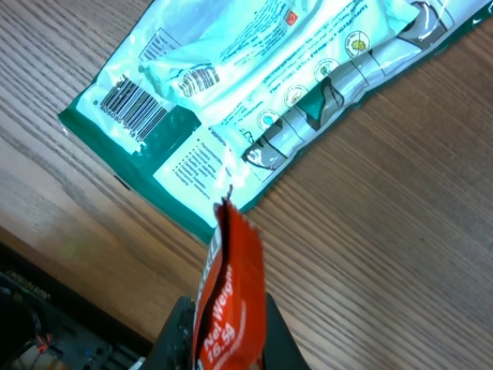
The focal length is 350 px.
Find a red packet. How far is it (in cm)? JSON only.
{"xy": [229, 323], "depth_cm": 6.0}
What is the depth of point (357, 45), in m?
0.167
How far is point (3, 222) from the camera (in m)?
0.324
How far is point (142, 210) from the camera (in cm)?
28.4
